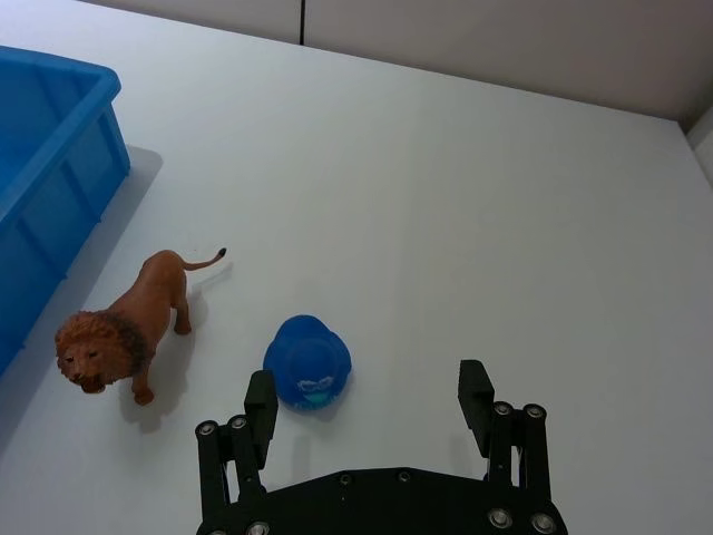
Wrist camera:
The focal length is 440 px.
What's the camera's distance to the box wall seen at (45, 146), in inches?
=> It's about 9.1 in away.
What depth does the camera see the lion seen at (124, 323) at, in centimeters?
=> Roughly 19.0 cm from the viewpoint.
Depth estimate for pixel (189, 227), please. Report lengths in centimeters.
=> 30.2 cm, roughly.
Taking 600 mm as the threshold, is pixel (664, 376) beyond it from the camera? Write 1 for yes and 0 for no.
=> 0
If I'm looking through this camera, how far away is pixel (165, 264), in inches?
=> Pixel (165, 264) sits about 8.9 in away.
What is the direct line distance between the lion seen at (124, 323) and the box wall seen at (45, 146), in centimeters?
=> It comes to 11.8 cm.
